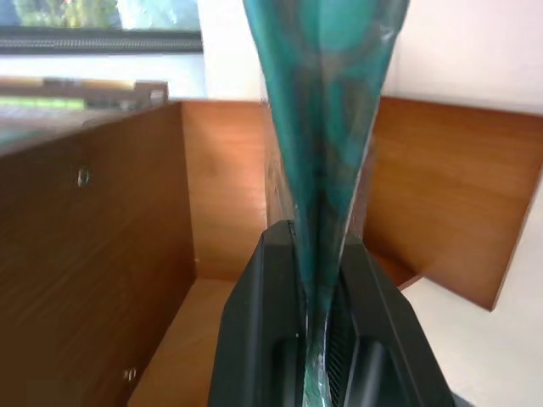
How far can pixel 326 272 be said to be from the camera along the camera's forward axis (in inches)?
2.69

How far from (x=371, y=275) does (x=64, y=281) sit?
7.36 inches

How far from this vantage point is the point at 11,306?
15.5 centimetres

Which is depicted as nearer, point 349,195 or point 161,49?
point 349,195

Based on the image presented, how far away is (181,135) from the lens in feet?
1.18

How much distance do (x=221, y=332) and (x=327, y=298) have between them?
0.02 m

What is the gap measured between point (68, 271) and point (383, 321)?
7.53 inches

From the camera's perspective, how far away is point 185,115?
357 mm

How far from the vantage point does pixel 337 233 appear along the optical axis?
0.218 feet

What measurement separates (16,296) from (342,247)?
0.17 metres

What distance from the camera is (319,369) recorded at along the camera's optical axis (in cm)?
7.5

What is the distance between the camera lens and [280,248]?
74 millimetres

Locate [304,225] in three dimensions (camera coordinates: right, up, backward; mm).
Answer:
(6, -4, -66)

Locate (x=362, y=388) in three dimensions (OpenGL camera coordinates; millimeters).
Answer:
(17, -35, -64)

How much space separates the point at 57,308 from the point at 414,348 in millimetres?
195

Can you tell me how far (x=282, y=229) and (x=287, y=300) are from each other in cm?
2.0

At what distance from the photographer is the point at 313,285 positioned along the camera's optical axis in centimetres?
6.9

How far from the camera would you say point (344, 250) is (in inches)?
2.87

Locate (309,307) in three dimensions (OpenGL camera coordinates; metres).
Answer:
(0.008, -0.022, -0.070)
